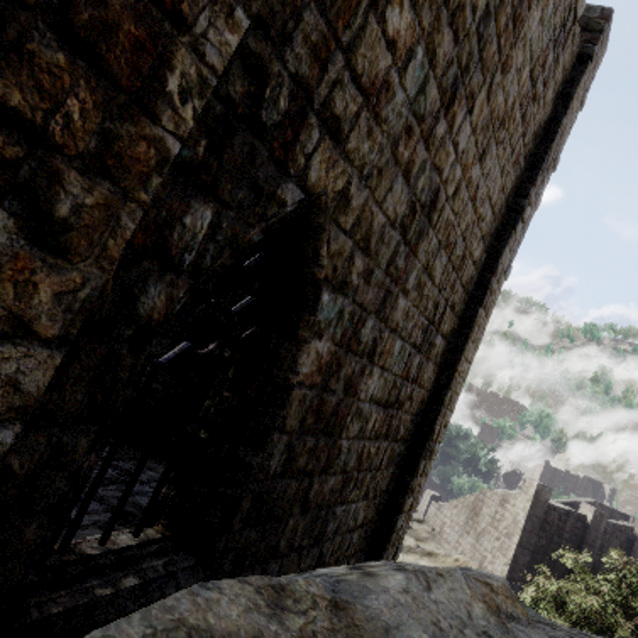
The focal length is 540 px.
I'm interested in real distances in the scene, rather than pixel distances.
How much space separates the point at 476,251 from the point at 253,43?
22.8ft

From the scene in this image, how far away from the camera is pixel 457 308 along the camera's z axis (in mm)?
9477

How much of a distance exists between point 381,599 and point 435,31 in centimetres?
465

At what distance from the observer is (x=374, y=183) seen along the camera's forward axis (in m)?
5.03

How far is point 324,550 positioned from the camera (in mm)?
7685

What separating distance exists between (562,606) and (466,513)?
15.5m

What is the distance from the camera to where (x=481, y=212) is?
8579 mm

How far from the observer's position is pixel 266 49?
3142mm

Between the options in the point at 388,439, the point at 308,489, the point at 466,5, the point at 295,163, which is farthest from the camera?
the point at 388,439

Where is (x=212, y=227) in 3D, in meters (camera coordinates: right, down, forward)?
(-0.62, -0.57, 3.40)

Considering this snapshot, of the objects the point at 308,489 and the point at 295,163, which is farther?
the point at 308,489

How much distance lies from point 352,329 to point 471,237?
12.4 ft

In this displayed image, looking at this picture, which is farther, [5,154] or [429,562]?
[429,562]

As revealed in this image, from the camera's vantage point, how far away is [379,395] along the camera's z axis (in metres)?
7.42

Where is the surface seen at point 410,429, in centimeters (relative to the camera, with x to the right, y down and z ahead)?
(165, 188, 945)

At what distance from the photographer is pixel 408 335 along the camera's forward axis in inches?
299

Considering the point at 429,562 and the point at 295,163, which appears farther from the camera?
the point at 429,562

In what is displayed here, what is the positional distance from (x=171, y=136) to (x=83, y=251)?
600mm

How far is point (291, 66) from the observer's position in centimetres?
339

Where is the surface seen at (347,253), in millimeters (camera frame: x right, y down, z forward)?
(305, -642, 5121)

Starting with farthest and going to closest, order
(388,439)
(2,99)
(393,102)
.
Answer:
(388,439) > (393,102) > (2,99)

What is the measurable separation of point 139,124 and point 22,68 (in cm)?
48

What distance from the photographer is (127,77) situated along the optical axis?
2113mm
